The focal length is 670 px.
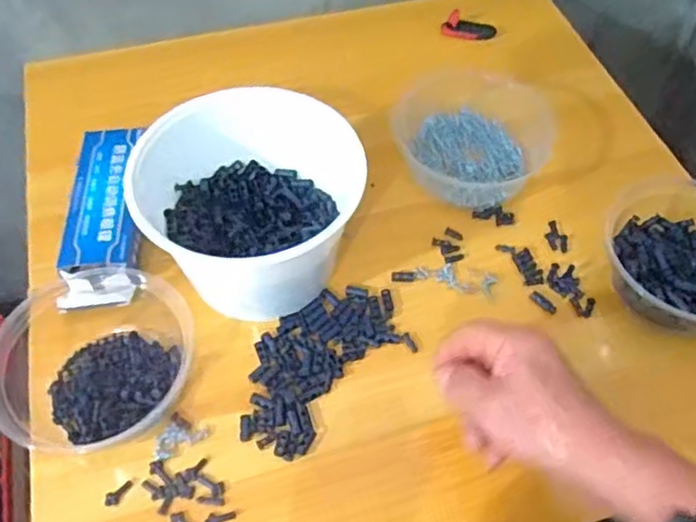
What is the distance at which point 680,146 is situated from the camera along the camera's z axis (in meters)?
0.977

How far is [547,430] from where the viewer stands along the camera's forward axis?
14.23 inches

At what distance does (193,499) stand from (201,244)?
0.184 m

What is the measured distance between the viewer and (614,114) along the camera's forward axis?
0.664 metres

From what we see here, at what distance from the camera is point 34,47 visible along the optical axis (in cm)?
70.3

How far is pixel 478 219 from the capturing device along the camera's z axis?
0.587 meters

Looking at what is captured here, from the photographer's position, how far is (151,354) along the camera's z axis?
50.6cm

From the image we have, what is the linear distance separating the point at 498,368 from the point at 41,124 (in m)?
0.504

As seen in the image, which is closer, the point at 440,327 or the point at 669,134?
the point at 440,327

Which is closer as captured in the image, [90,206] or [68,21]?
[90,206]

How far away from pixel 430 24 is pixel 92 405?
52.5 cm

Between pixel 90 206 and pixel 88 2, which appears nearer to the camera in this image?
pixel 90 206

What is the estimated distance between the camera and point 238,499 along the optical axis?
0.456 m

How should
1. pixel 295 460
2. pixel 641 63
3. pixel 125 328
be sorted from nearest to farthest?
pixel 295 460 < pixel 125 328 < pixel 641 63

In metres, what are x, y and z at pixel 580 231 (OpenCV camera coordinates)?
(0.202, -0.025, 0.574)

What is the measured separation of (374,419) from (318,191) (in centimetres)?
19.3

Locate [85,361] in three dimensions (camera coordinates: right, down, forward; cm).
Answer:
(-19.7, 7.5, 50.4)

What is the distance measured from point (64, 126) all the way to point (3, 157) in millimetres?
189

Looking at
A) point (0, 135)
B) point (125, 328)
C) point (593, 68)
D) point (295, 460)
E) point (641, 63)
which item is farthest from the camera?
point (641, 63)

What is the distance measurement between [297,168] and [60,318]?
8.82 inches

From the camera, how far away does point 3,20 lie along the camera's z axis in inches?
26.60

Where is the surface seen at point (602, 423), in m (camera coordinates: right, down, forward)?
(0.138, 0.088, 0.359)

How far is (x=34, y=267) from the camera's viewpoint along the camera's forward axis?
0.579 meters
